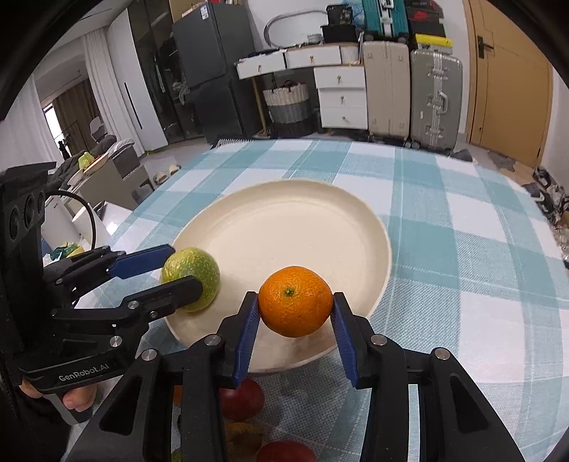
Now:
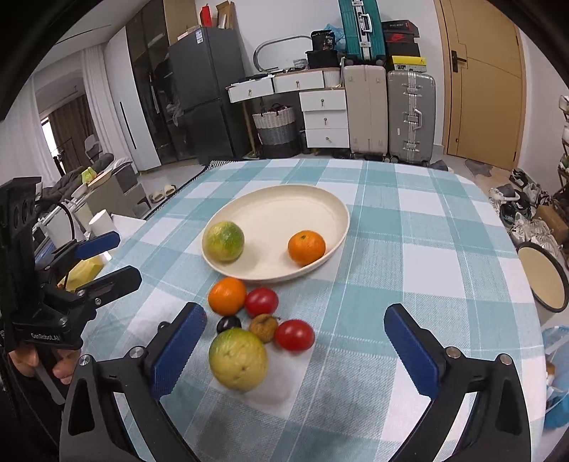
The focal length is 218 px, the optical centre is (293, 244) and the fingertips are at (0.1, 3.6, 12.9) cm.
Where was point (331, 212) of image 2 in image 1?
[357, 228]
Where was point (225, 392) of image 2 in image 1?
out of view
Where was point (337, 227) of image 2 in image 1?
[368, 254]
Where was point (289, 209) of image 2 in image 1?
[294, 217]
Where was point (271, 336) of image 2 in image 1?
[251, 457]
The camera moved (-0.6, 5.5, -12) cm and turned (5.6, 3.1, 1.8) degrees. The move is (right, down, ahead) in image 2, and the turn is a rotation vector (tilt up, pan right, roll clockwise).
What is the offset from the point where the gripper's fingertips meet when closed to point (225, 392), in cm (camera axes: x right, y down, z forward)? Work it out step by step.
In image 1: out of view, so can't triangulate
Depth by eye: about 16.2 cm
Right of the camera: about -6.4 cm
Down from the camera: about 13.9 cm
From the fingertips = (right, down, depth) - fingertips = (-6.4, 13.9, 16.2) - (0.1, 3.6, 12.9) = (-6.5, 10.3, 3.3) cm
If I closed now, would that point be between the fingertips? no
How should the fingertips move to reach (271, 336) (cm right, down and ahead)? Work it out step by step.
In image 1: (251, 457)
Lens distortion: too large to triangulate
Depth by eye: about 19.0 cm
Right of the camera: about -2.1 cm
Down from the camera: about 8.5 cm
From the fingertips = (right, down, depth) - fingertips = (-2.1, 8.5, 19.0) - (0.1, 3.6, 12.9) = (-2.2, 4.9, 6.1) cm
If I closed now, would that point be between the fingertips? no
